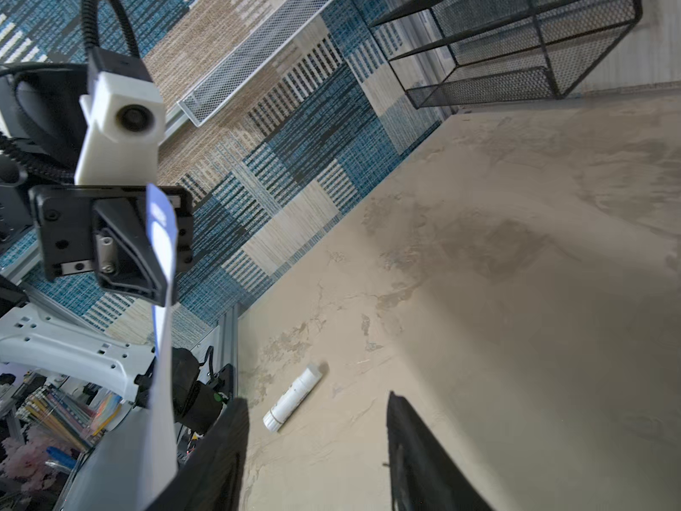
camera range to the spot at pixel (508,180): 0.44 m
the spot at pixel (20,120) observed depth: 0.20 m
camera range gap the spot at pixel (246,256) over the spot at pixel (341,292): 0.22 m
